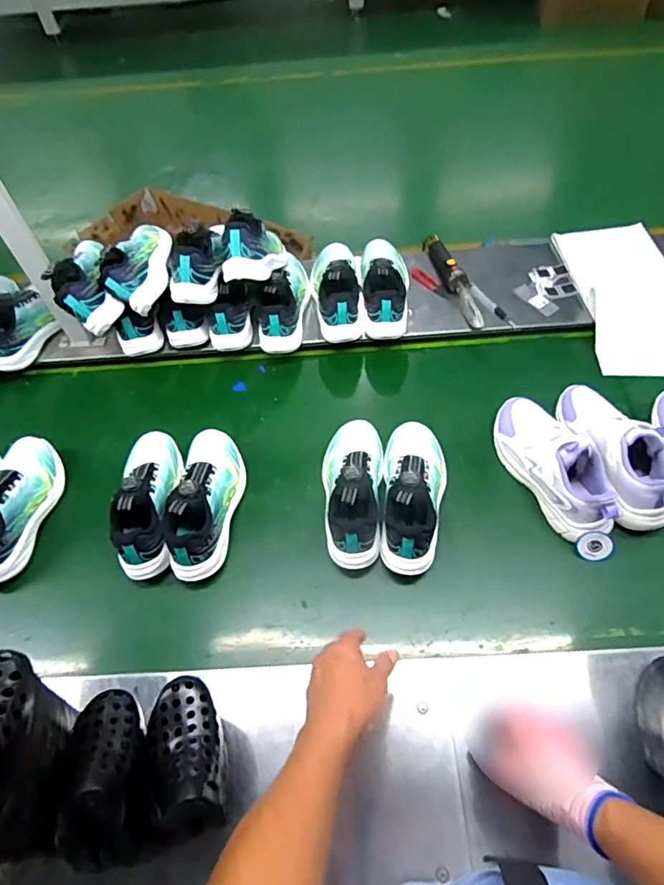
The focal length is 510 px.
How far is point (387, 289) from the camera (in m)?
0.931
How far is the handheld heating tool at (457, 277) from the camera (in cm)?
102.1
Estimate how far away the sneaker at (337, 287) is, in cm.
96.9
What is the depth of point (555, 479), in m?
0.720
